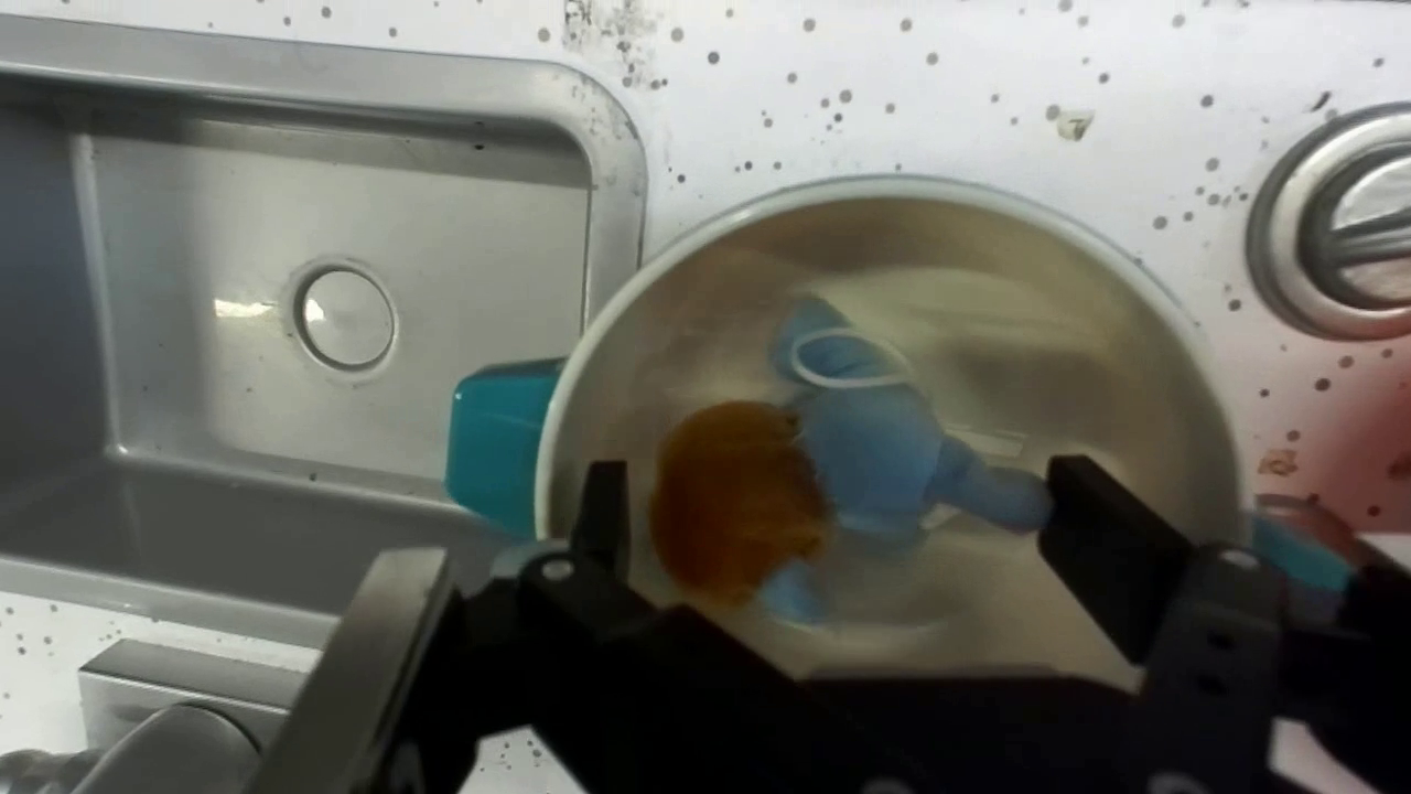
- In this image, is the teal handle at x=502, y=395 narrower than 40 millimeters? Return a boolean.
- true
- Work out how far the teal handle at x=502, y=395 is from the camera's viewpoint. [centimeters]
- I'd say 15.7 centimeters.
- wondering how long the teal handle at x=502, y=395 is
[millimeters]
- 31 millimeters end to end.
